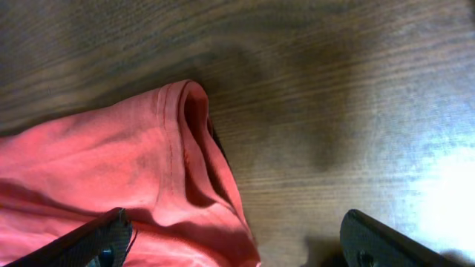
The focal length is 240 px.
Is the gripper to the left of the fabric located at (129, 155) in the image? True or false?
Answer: false
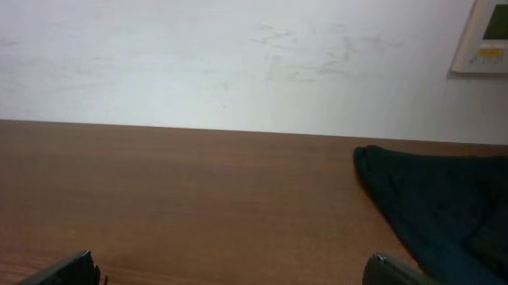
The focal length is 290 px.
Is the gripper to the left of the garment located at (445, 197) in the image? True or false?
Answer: true
